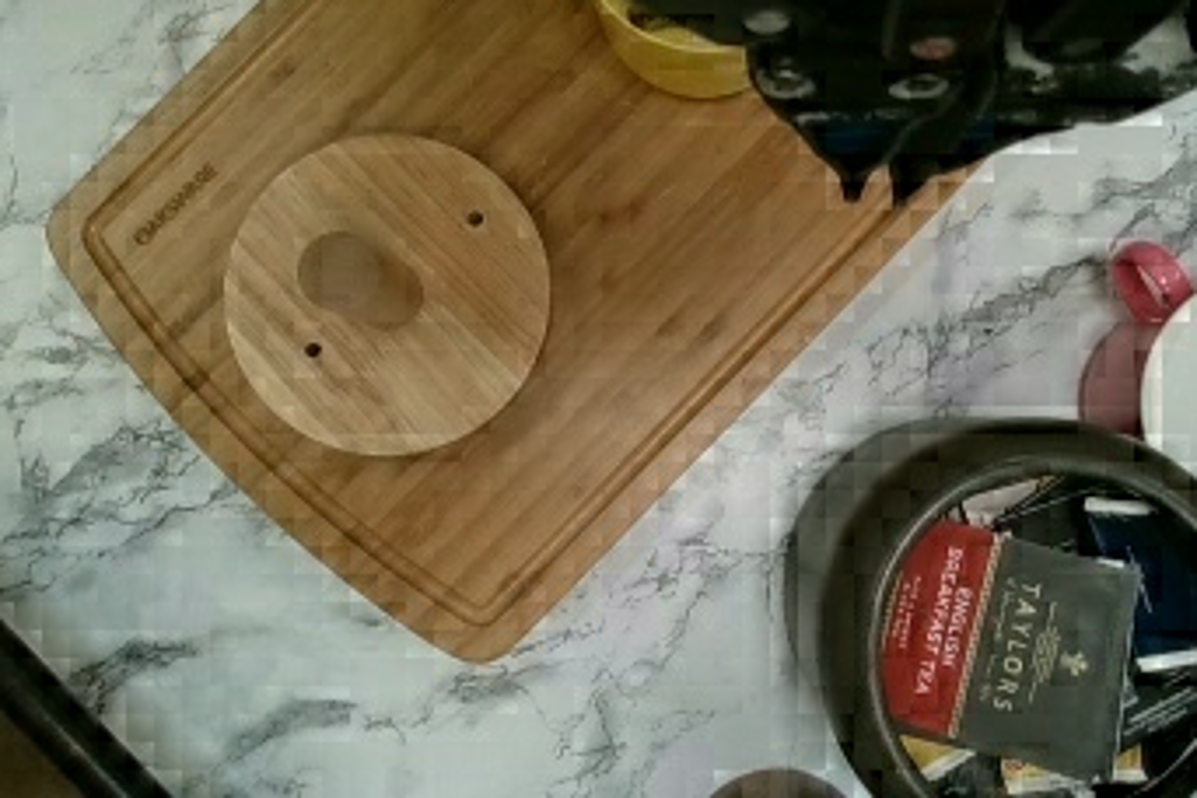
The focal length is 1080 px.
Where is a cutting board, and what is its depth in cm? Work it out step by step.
Location: (712, 246)
Endpoints: (261, 7), (708, 441)
Size in pixels = sqrt((708 - 261)**2 + (441 - 7)**2) = 623 px
Real size ~ 29.5 cm
Depth = focal length * real size / size in pixels = 1080 * 29.5 / 623 = 51.1 cm
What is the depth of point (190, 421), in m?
0.498
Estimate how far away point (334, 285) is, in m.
0.411
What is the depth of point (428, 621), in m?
0.496
